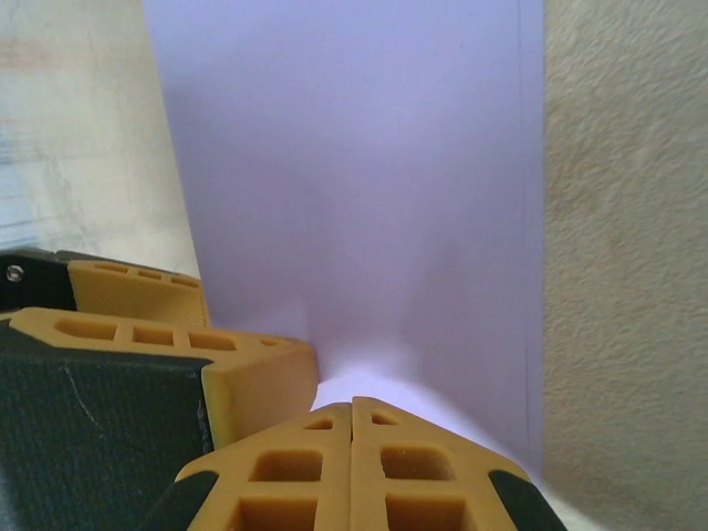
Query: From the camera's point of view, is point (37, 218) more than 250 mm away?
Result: yes
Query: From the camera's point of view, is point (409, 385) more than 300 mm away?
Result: no
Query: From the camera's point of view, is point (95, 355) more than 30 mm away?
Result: yes
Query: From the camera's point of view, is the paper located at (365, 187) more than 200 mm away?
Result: no
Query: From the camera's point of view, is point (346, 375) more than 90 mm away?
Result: yes
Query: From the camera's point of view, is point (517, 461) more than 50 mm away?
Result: yes
